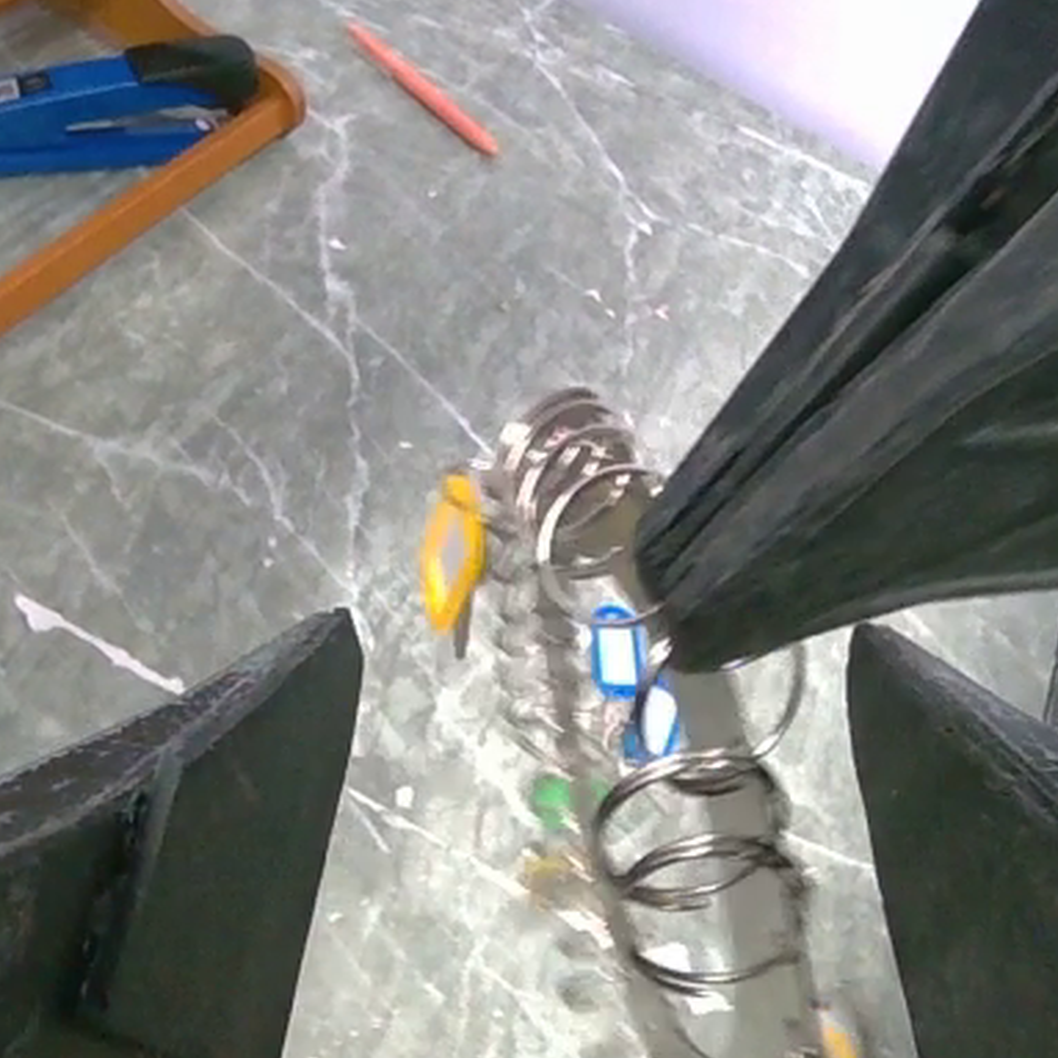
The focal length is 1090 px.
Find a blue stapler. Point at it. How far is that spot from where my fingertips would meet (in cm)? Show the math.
Where the fingertips would meet: pixel (619, 646), depth: about 14.9 cm
Blue stapler: pixel (131, 109), depth: about 56.0 cm
Ahead = object depth - fingertip depth = 56.0 - 14.9 = 41.1 cm
Right of the fingertips: about -25.1 cm
Down from the fingertips: about -22.8 cm
Distance = sqrt(ahead^2 + right^2 + down^2) = sqrt(41.1^2 + (-25.1)^2 + (-22.8)^2) = 53.3 cm
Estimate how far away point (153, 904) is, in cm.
6.9
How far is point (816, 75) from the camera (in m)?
0.824
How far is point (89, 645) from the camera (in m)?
0.431
